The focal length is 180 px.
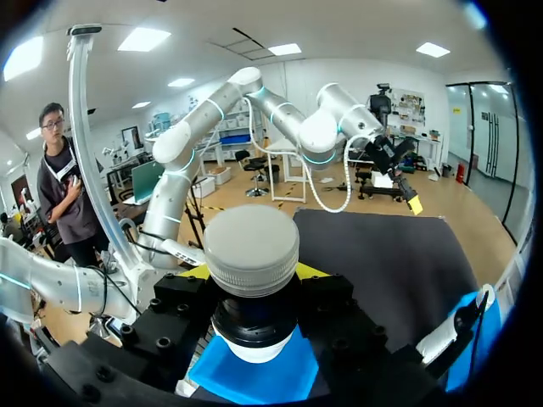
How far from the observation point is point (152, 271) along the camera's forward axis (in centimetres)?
37.3

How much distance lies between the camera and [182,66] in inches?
103.46

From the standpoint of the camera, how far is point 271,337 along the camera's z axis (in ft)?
0.269

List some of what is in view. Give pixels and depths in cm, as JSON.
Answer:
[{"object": "cap", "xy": [253, 249], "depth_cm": 6.6}]

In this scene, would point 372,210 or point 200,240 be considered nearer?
point 200,240

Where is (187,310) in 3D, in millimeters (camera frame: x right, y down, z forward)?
(-32, 48, 61)

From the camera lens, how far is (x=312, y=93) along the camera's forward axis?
345.4 cm

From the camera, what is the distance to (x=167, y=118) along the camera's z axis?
4648mm

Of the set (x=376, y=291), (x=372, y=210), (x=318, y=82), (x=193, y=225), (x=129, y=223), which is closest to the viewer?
(x=376, y=291)

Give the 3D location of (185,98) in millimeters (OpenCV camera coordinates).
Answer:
(-2313, -3031, 4486)

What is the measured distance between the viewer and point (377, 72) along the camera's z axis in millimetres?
2622

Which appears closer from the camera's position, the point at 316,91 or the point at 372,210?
the point at 372,210

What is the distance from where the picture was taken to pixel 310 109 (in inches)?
143.39

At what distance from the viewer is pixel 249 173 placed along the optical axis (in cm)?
357.0

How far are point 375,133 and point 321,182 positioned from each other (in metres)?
2.609

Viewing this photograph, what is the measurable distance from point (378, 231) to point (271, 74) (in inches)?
170.81

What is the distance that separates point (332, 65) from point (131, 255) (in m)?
4.508

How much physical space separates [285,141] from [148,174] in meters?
1.921
